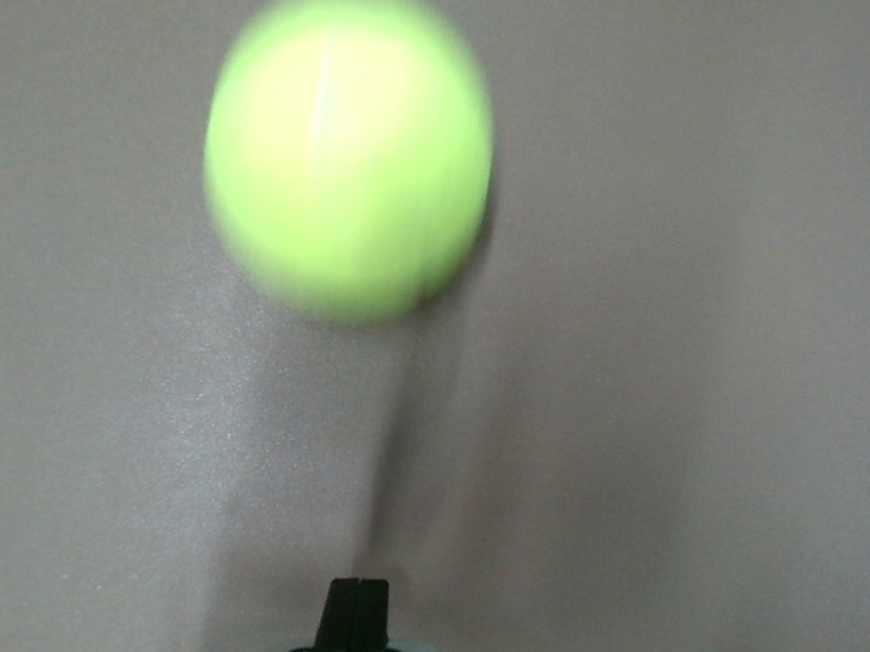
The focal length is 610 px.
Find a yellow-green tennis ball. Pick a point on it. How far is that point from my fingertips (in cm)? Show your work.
Where the fingertips would meet: pixel (357, 614), depth: about 16.4 cm
Yellow-green tennis ball: pixel (350, 129), depth: about 13.9 cm
Forward = object depth - fingertip depth = 13.9 - 16.4 = -2.5 cm
Right of the fingertips: about 0.0 cm
Down from the fingertips: about -12.1 cm
Total distance = sqrt(forward^2 + right^2 + down^2) = sqrt((-2.5)^2 + 0.0^2 + (-12.1)^2) = 12.4 cm
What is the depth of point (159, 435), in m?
0.17
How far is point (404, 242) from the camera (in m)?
0.15
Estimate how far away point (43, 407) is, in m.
0.17
